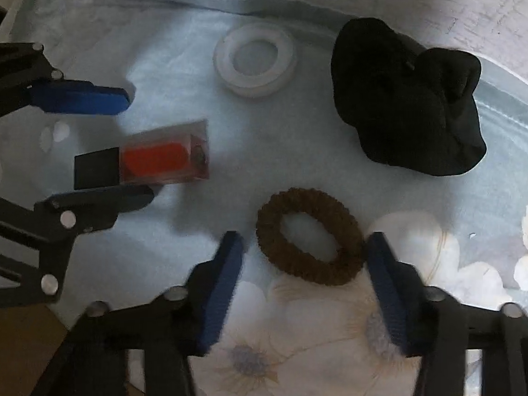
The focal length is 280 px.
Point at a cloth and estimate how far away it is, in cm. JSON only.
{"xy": [282, 389], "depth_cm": 11.8}
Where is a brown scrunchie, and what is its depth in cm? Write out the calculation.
Pixel: (313, 202)
Edges: (297, 276), (326, 194)
Apparent span = √((326 − 297)² + (276 − 194)²) = 87 px
Physical span ≈ 4.1 cm
Depth = focal length × physical span ÷ apparent span = 280 × 4.1 ÷ 87 = 13.2 cm
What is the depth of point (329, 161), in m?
0.142
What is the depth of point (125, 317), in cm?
6.1
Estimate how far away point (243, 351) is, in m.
0.124
